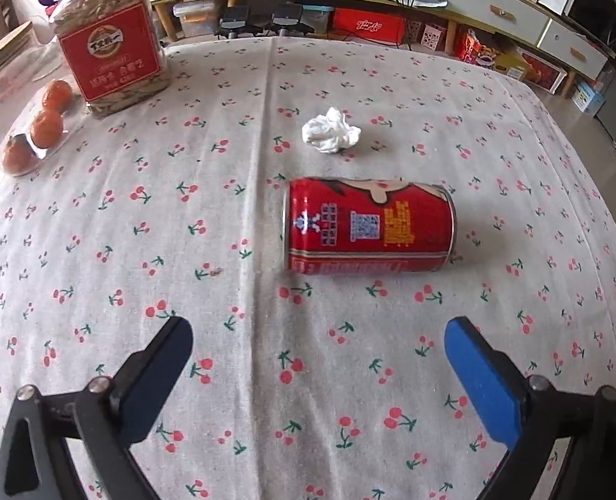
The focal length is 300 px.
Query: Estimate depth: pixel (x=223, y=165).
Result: Around 19.7 centimeters
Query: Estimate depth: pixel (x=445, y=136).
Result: Around 23.4 centimeters
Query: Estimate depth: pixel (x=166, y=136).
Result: Around 21.0 centimeters
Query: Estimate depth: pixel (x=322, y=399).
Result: Around 14.1 centimeters
